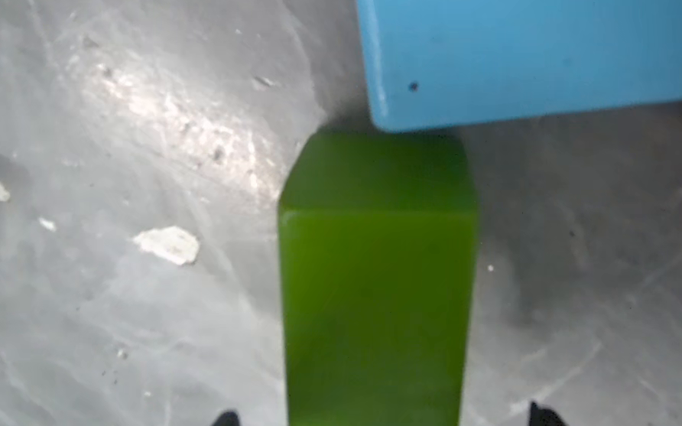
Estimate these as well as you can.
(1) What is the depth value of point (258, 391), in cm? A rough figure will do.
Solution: Depth: 13 cm.
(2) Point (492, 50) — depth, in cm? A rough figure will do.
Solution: I'd estimate 7 cm.
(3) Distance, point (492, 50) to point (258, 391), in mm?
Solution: Somewhere around 97 mm.
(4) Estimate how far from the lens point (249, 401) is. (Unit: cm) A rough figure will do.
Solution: The camera is 13 cm from point (249, 401).
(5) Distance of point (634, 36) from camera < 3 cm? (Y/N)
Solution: N
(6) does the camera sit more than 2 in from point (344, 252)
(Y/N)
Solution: Y
